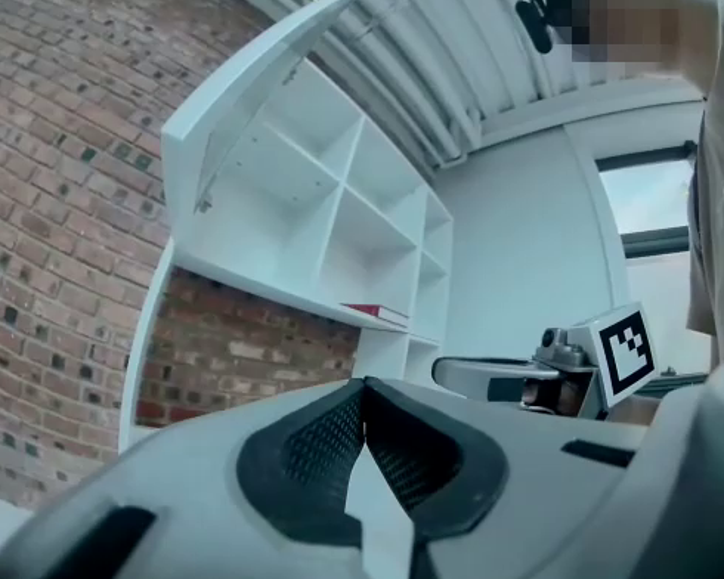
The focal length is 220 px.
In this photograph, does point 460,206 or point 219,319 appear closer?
point 219,319

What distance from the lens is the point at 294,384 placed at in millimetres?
772

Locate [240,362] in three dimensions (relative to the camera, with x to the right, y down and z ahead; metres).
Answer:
(-0.378, 0.235, 0.636)

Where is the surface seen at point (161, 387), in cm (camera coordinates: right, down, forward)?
(-54.4, 28.4, 46.7)

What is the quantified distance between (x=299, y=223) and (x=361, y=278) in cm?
37.6

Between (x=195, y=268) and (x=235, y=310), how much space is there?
0.230 metres

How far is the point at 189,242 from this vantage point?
297mm

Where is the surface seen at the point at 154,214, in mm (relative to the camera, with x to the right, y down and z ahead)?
(-570, -194, 455)

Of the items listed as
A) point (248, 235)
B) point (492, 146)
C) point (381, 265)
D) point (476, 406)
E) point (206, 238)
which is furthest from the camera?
point (492, 146)

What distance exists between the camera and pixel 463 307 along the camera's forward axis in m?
1.279

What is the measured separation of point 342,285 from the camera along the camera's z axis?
853mm

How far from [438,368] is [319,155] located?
83.6cm

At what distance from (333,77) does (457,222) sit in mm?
1199

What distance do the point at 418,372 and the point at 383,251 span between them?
0.551m

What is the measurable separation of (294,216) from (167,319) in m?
0.490

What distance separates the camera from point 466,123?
105.2 cm

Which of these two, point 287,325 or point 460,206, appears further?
point 460,206

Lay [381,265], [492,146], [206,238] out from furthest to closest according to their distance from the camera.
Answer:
[492,146], [381,265], [206,238]

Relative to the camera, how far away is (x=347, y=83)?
0.990 m

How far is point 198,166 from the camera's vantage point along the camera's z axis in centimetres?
14.6

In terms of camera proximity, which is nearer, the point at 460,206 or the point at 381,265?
the point at 381,265

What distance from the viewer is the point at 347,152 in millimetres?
587

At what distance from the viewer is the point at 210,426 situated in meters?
0.063
